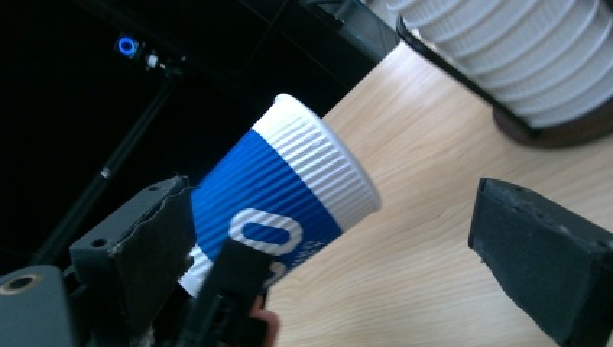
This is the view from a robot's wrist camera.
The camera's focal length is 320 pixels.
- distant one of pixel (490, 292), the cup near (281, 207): Pixel (490, 292).
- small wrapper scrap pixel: Not in view.
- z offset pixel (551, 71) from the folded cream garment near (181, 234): No folded cream garment in this image.
